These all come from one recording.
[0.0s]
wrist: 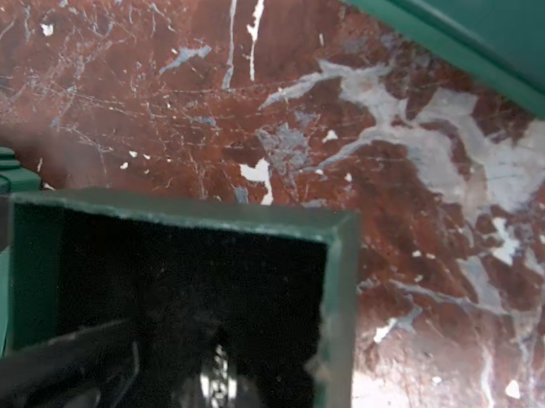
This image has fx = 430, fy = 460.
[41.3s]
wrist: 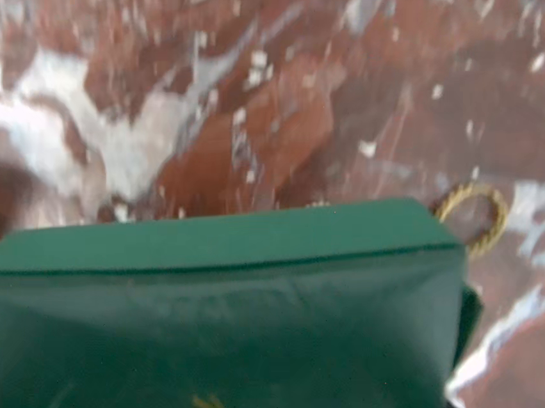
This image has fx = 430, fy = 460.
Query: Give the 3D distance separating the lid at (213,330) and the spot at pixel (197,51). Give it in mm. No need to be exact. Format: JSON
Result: {"value_mm": 57}
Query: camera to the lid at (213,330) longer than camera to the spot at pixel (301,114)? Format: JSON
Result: {"value": false}
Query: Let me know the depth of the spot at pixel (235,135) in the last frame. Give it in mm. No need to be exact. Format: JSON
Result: {"value_mm": 106}
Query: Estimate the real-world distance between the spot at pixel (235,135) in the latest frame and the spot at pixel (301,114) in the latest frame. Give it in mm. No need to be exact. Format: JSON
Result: {"value_mm": 17}
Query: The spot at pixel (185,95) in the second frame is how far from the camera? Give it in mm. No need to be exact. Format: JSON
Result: {"value_mm": 99}
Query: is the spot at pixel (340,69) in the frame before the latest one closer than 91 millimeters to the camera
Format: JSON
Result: {"value": false}
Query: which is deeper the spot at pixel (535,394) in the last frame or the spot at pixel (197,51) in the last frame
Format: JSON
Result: {"value": "spot at pixel (535,394) in the last frame"}
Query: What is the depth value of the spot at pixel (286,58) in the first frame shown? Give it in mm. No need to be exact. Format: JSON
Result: {"value_mm": 146}
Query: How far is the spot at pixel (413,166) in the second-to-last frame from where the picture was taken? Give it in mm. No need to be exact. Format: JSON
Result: {"value_mm": 142}
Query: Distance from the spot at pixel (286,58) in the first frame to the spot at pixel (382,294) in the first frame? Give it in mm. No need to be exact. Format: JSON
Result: {"value_mm": 79}
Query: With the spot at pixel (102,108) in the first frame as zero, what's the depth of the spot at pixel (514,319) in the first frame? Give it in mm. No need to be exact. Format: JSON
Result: {"value_mm": -23}
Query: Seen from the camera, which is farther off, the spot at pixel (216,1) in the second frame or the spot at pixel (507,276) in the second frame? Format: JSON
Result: {"value": "spot at pixel (507,276) in the second frame"}
